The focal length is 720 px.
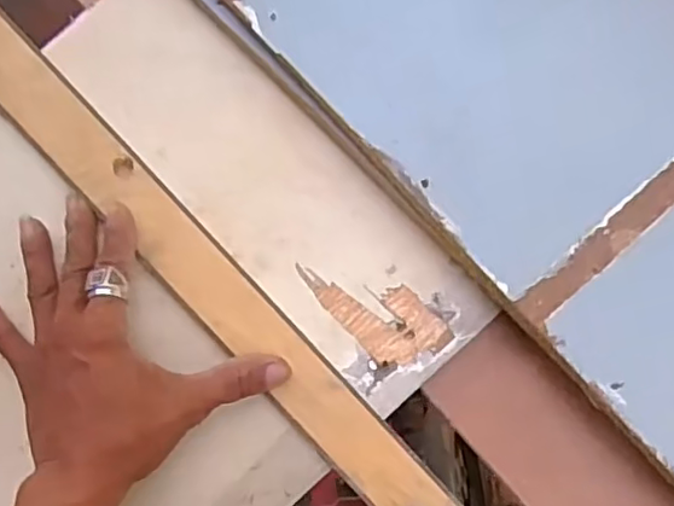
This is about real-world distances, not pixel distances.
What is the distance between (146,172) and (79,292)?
0.085 m

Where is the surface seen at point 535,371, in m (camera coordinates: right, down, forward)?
(0.123, 0.076, 0.452)

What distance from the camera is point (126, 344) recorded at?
37.0 centimetres

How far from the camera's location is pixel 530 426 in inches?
17.63

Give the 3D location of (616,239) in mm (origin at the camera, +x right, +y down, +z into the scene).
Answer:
(151, -4, 410)

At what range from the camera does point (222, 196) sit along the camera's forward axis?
0.443 metres

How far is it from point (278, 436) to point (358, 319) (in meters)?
0.085

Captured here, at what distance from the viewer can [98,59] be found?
0.448 metres

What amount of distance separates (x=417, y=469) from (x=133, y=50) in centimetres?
29.8

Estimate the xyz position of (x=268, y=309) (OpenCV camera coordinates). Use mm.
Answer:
(-41, 35, 420)

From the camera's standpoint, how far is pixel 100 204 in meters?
0.425

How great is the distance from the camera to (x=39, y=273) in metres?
0.417

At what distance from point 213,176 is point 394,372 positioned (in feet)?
0.523

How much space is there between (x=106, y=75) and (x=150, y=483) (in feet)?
0.789

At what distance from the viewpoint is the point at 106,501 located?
339 millimetres

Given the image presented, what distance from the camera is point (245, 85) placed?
0.463m

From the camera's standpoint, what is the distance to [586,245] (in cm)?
40.7
